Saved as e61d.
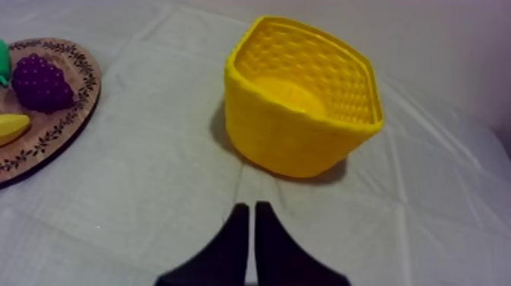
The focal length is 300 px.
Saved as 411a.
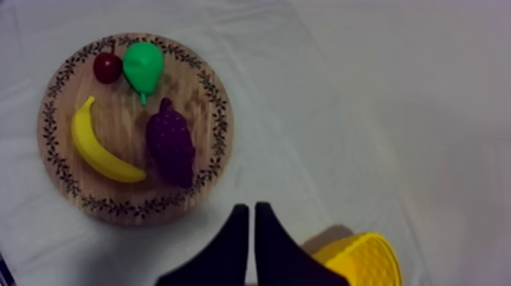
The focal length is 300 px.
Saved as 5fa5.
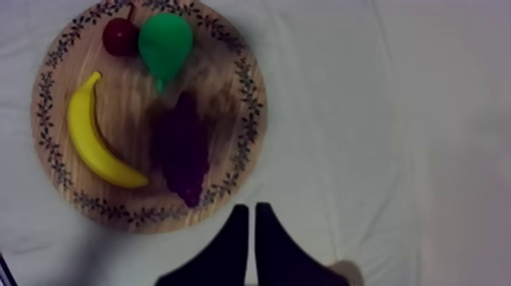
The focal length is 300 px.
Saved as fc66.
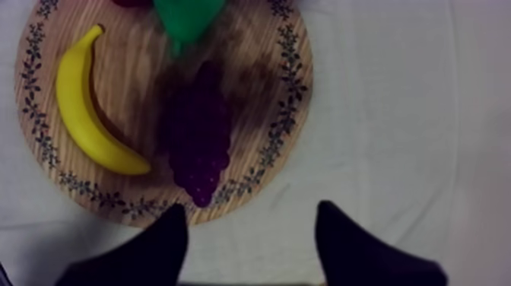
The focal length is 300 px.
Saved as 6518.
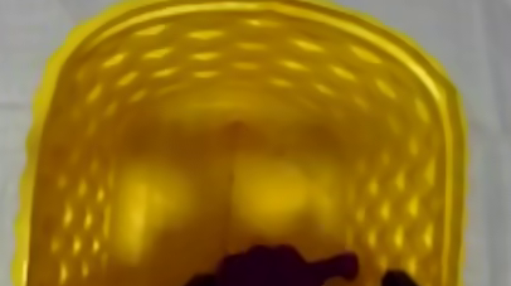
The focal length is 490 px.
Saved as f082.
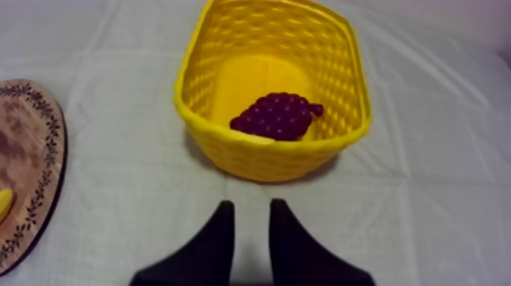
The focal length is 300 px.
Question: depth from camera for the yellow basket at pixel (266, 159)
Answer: about 10.0 inches

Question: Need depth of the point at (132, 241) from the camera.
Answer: about 10.7 inches

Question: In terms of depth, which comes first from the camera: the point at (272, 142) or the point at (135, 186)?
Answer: the point at (272, 142)

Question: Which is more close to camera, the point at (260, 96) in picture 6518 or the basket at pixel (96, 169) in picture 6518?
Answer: the basket at pixel (96, 169) in picture 6518

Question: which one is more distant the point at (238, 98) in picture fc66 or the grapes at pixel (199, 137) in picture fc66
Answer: the point at (238, 98) in picture fc66

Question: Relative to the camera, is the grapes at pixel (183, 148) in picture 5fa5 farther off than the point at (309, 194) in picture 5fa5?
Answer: no

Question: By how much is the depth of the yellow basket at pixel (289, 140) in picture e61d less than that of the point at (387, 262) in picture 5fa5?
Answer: 7.8 inches

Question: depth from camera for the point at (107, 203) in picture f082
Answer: about 11.2 inches

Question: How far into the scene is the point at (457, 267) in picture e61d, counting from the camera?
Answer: about 12.8 inches

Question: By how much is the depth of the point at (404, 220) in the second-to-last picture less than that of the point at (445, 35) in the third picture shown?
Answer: 5.5 inches

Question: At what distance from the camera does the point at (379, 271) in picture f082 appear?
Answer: about 11.4 inches

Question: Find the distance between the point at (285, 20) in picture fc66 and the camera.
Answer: about 10.7 inches

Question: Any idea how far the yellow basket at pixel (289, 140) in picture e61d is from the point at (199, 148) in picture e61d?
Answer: about 4.3 inches

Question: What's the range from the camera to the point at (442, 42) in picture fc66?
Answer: about 13.0 inches

